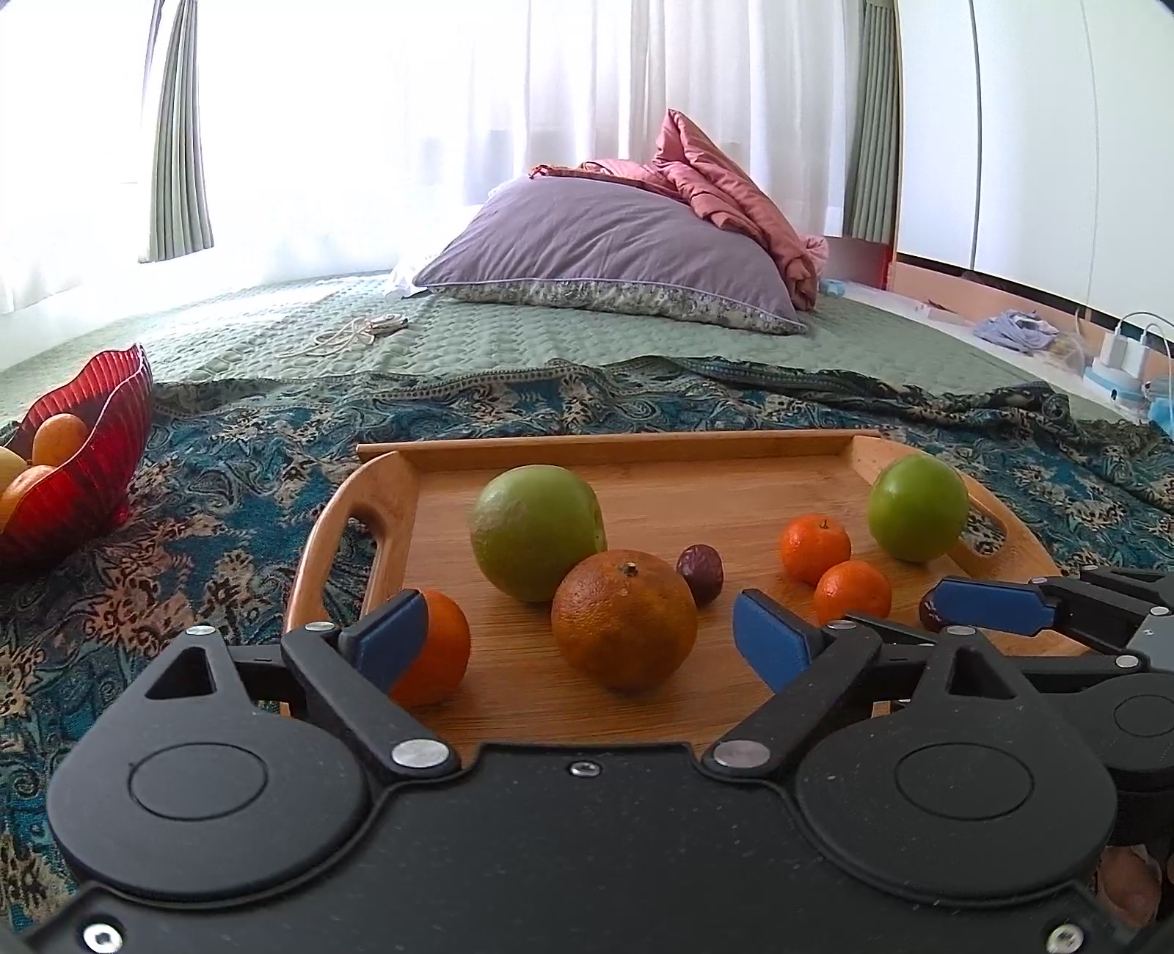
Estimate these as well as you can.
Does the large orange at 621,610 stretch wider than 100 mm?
no

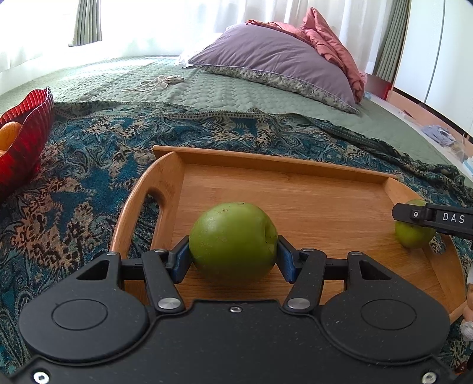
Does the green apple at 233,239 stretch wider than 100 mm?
no

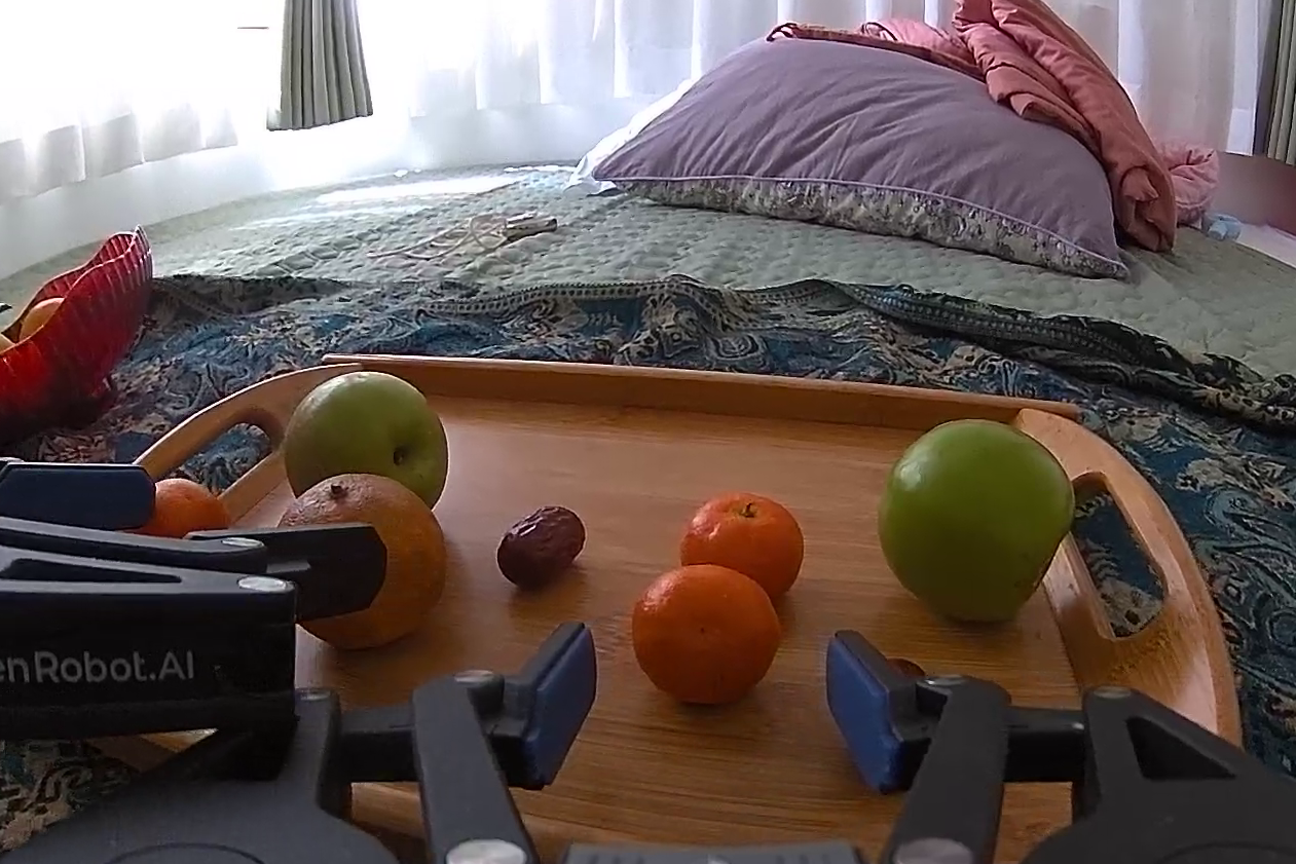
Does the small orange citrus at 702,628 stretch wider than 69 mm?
no

